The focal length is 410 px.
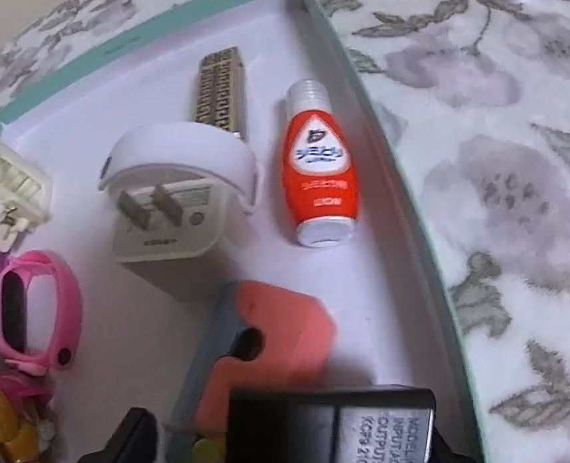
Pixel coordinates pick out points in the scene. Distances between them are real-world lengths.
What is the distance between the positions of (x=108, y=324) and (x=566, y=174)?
20.7 centimetres

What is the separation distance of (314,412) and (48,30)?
0.460 m

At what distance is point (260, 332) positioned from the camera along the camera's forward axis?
4.83 inches

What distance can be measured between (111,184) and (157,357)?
0.229 feet

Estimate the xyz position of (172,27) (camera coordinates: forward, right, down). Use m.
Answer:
(0.228, -0.068, -0.131)

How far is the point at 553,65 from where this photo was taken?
16.9 cm

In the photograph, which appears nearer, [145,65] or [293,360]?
[293,360]

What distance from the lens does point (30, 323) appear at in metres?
0.176

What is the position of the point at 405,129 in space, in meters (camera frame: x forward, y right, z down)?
(0.170, 0.052, -0.046)

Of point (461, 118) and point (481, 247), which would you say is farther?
point (461, 118)

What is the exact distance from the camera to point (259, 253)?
158mm

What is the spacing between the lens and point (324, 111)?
161 millimetres

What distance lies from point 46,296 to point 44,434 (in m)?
0.072

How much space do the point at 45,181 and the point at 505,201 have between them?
0.238 meters

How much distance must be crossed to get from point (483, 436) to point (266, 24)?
0.237 metres

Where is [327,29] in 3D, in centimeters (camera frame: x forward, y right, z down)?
(18.1, 2.1, -9.9)

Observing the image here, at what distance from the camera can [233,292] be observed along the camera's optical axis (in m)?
0.132

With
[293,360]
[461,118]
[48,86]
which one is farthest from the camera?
[48,86]

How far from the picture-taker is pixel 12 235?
186mm

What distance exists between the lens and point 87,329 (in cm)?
16.4

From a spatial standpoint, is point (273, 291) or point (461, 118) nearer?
point (273, 291)

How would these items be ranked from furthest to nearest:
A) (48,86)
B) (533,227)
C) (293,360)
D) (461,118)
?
(48,86) > (461,118) > (533,227) > (293,360)

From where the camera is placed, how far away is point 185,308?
15.6cm
